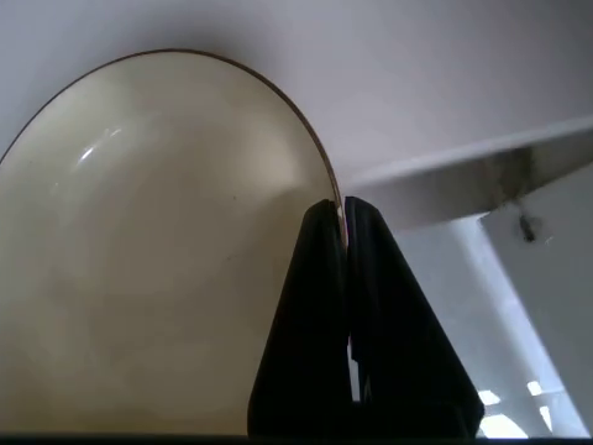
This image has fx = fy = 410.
The small bowl at x=140, y=235 has a depth from the camera of 16.8 centimeters.
From the viewpoint of this photo, point x=236, y=296 is 15.8 centimeters away.
From the viewpoint of this photo, point x=221, y=121 is 16.1 centimeters away.
When point x=95, y=412 and point x=311, y=66 are compared by distance to the camera, the closer is point x=95, y=412.
In the real scene, point x=221, y=121 and the small bowl at x=140, y=235 are separated by 5.7 centimeters, point to point.
